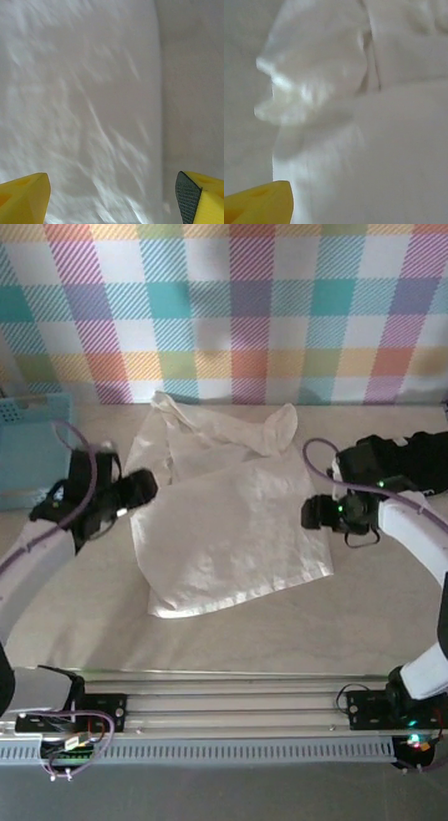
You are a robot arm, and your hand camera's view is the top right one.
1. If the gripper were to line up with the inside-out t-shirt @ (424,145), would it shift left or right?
Easy: right.
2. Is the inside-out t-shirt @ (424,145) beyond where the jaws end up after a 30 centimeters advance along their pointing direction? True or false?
False.
